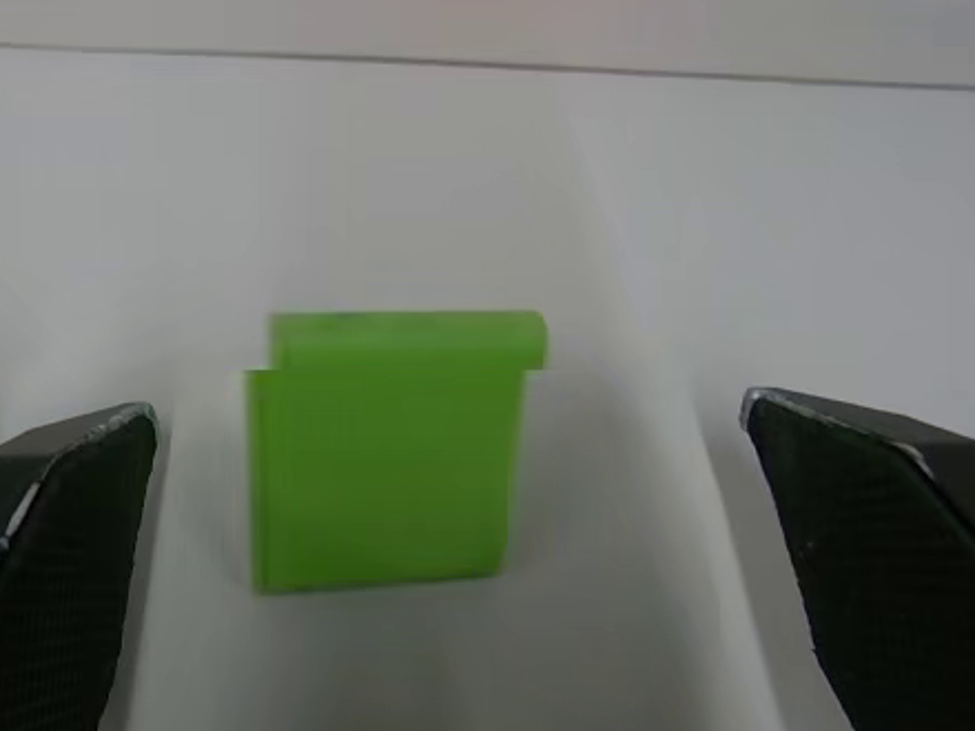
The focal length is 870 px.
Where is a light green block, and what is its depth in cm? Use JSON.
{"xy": [386, 441], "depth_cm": 9.9}
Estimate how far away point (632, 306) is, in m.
0.143
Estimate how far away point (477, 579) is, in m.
0.107
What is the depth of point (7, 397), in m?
0.121
